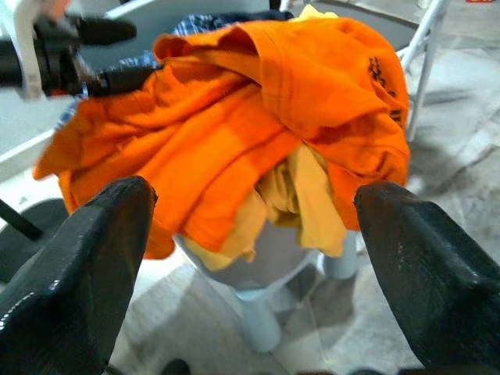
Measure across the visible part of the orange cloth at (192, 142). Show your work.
True span ≈ 34.8 cm
Edges: (35, 168), (407, 109)
Span in the image = sqrt((407 - 35)^2 + (168 - 109)^2) = 377 px
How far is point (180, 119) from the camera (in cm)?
27.3
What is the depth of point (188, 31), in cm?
42.4
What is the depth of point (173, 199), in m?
0.25
